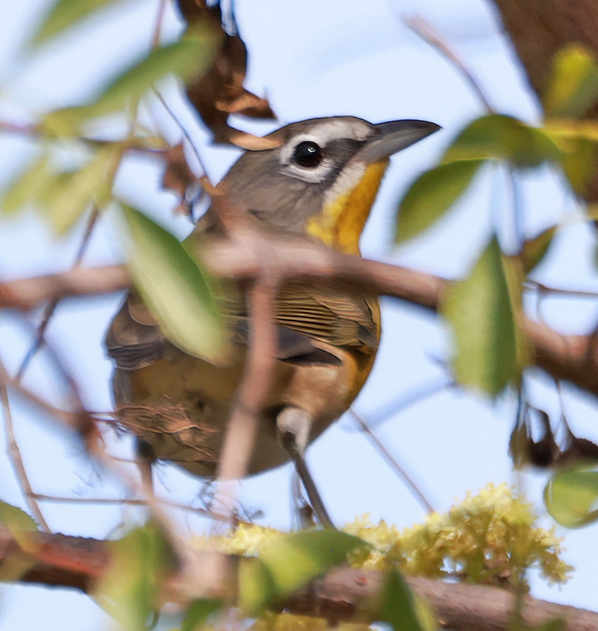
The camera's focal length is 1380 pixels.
The distance between the lens and the bird near column 307, row 315 is 26 cm.
The estimated depth of point column 338, row 139 from the camera is 34 cm.
Point column 240, row 68 is more remote from the camera than point column 487, row 282 by 11 cm.
